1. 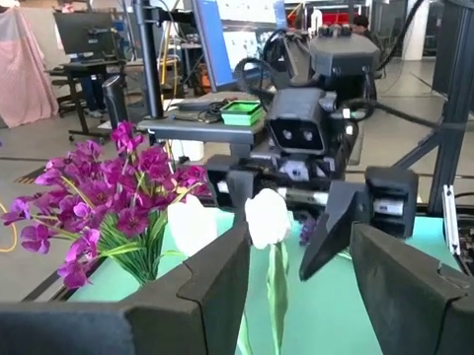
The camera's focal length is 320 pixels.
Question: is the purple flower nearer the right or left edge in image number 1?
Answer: Left.

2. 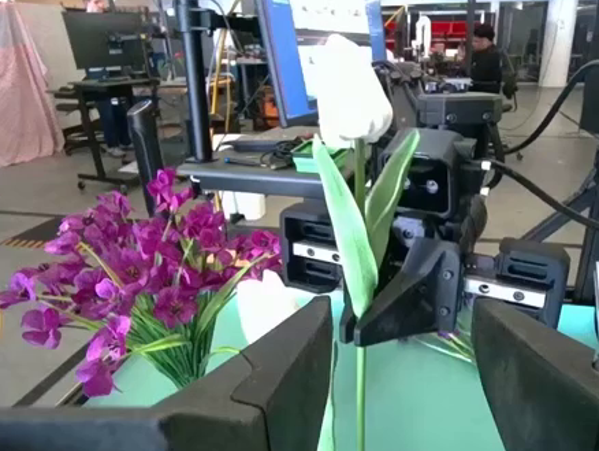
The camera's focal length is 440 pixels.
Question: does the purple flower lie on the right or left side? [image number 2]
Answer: Left.

